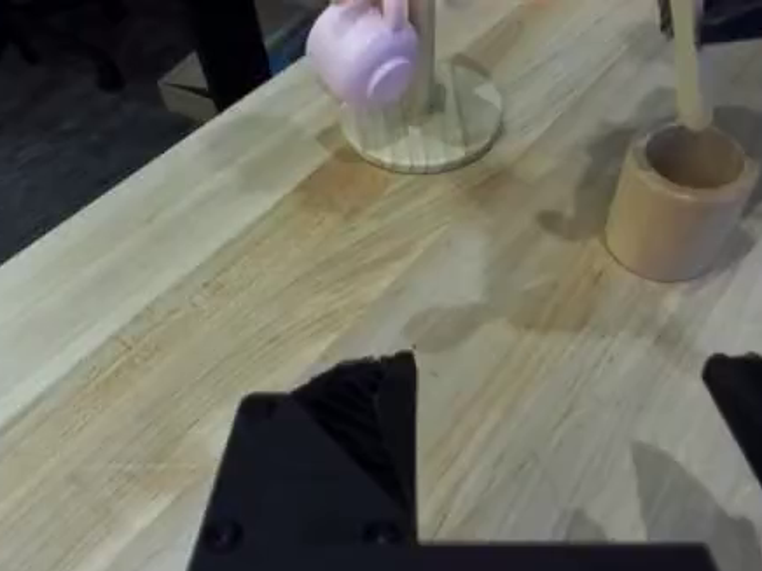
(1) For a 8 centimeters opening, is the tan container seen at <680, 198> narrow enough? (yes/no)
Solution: Yes
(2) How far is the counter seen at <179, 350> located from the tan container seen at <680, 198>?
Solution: 24.2 centimeters
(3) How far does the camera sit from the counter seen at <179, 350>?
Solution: 30.8 centimeters
